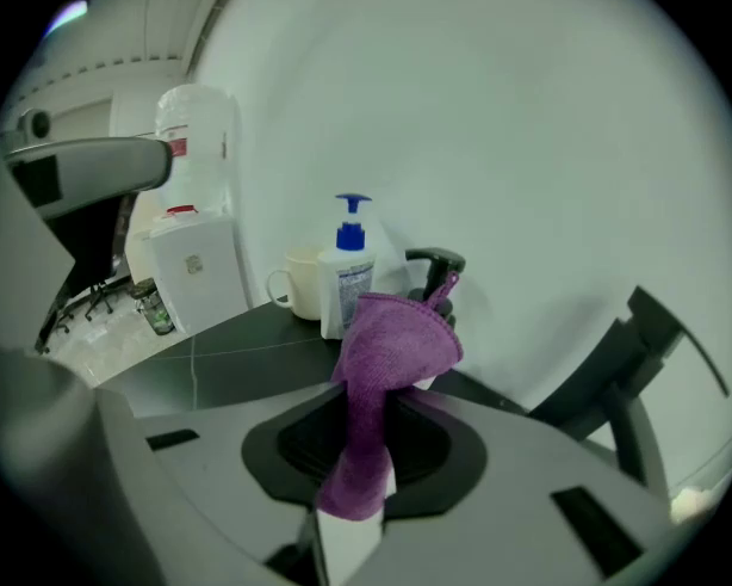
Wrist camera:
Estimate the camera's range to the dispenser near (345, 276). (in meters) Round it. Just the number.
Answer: 0.18
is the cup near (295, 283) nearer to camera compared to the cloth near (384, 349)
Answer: No
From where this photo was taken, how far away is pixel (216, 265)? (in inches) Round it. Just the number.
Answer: 22
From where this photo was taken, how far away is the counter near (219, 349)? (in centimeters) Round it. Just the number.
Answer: 20
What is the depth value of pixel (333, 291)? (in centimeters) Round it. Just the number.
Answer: 19
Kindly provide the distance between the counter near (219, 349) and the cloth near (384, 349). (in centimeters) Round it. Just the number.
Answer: 24
